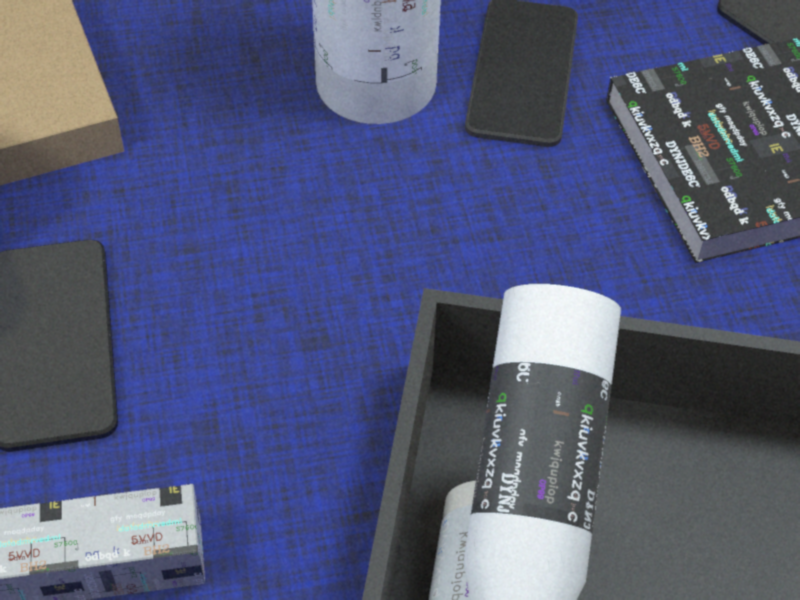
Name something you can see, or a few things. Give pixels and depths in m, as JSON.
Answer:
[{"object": "phone", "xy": [55, 346], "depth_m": 0.863}]

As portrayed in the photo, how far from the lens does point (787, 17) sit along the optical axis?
3.457 feet

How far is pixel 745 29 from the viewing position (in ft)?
3.447

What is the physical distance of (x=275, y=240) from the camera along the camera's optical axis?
92.7 cm

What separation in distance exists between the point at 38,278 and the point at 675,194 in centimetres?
42.3

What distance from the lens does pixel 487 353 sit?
0.837m

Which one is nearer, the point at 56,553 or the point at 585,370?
the point at 585,370

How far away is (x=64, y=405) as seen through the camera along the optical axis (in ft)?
2.746

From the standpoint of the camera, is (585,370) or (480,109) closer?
(585,370)

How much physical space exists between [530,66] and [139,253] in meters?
0.318

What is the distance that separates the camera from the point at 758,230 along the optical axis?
91.5 centimetres

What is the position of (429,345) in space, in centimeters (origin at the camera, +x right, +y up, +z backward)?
(1.7, -2.6, -79.7)

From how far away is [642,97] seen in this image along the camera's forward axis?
978mm

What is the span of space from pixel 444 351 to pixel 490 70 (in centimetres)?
26.6

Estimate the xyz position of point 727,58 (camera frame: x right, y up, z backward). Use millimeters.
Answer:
(236, 174, -1003)

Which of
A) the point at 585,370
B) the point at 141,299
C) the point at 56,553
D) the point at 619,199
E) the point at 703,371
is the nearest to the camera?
the point at 585,370

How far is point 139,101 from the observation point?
100.2cm

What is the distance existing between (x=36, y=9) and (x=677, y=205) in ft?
1.571
